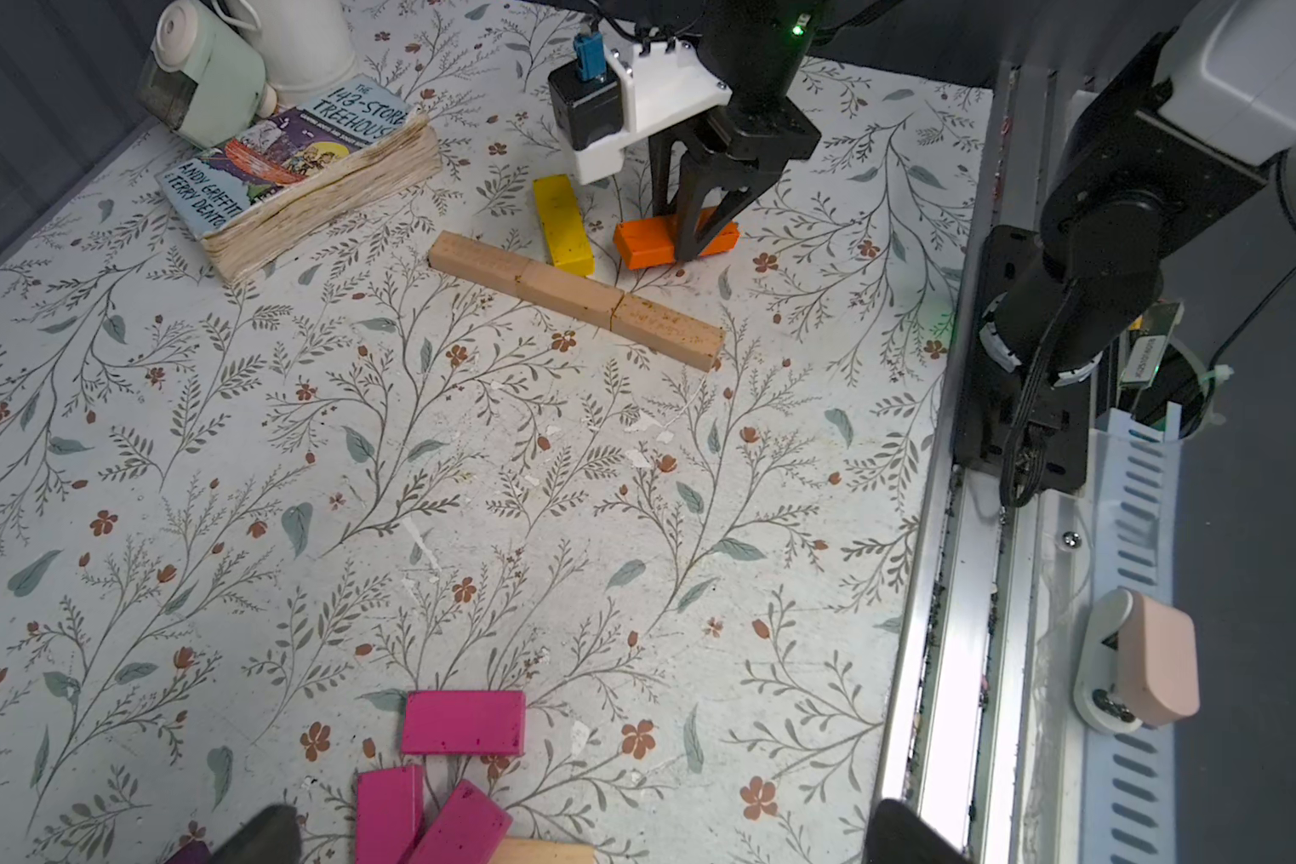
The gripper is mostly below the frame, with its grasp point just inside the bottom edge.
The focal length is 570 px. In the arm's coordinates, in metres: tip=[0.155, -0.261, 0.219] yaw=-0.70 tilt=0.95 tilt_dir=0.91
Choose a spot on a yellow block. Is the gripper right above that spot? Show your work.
Yellow block: pixel (562, 222)
Going straight down, the gripper lands at: (601, 828)
Error right in the picture ≈ -0.020 m
Error up in the picture ≈ 0.376 m
Picture right, in the arm's axes = (cos(yaw), sin(yaw)) = (cos(-0.70), sin(-0.70)) = (0.765, -0.644)
Picture up, in the arm's axes = (-sin(yaw), cos(yaw)) = (0.644, 0.765)
Move = error right * picture right + error up * picture up = -0.020 * (0.765, -0.644) + 0.376 * (0.644, 0.765) = (0.227, 0.301) m
Goal = tip + move = (0.155, -0.261) + (0.227, 0.301) = (0.382, 0.040) m
Length of the move = sqrt(0.227^2 + 0.301^2) = 0.377 m
Lined up (within 0.02 m)? 0.377 >= 0.02, so no
